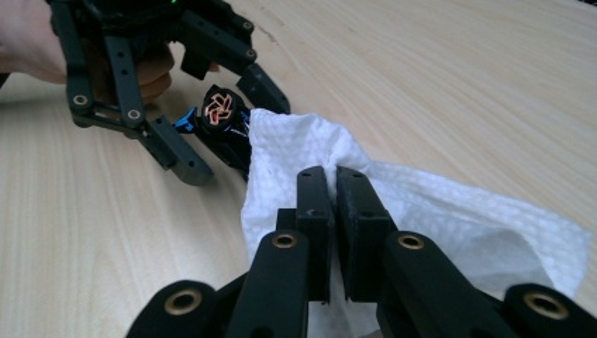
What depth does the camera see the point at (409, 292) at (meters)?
0.055 meters
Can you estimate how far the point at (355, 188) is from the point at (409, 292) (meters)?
0.035 meters
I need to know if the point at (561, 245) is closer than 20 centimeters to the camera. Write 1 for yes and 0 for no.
1
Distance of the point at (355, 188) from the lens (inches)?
3.4 inches
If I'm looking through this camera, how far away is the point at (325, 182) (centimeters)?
9.0 centimeters
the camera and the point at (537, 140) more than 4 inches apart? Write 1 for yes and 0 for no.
1
